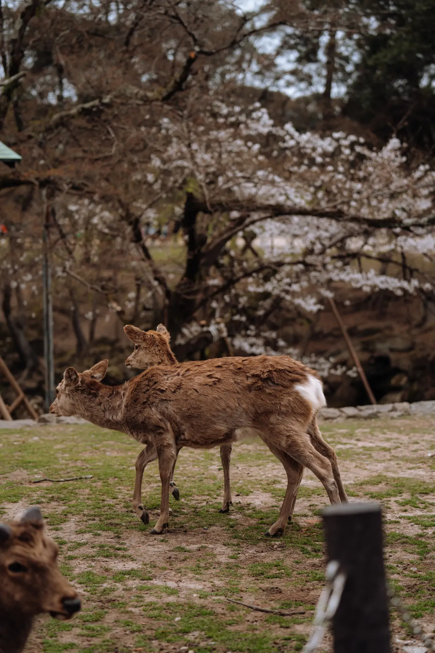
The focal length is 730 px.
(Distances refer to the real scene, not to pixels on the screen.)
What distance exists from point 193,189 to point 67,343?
29.4 ft

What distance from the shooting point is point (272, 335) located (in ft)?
62.9

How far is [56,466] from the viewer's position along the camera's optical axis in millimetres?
7977

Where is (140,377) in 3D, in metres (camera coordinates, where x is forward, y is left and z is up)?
(6.11, 0.65, -0.43)

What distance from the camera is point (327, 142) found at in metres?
16.6

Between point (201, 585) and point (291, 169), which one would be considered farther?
point (291, 169)

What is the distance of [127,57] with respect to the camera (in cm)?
1456

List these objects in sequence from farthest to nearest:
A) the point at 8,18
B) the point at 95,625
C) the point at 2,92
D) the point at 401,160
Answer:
the point at 401,160, the point at 8,18, the point at 2,92, the point at 95,625

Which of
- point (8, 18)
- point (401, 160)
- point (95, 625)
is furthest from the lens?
point (401, 160)

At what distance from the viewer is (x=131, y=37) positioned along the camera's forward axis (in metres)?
15.0

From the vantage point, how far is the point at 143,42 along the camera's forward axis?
1493cm

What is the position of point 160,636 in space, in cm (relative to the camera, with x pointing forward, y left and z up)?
(373, 29, -159)

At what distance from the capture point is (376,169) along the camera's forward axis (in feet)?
49.3

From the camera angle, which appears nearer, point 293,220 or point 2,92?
point 2,92

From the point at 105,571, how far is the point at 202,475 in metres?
2.97

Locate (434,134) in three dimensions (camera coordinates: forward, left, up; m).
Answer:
(19.88, -5.92, 5.25)

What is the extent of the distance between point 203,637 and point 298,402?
222 cm

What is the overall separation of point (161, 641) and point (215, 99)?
12658 millimetres

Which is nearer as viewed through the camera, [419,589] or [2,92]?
[419,589]

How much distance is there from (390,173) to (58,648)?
1322 centimetres

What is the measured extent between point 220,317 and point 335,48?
9.35 meters

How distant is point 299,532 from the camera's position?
568 centimetres

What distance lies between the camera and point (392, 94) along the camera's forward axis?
20.1 m
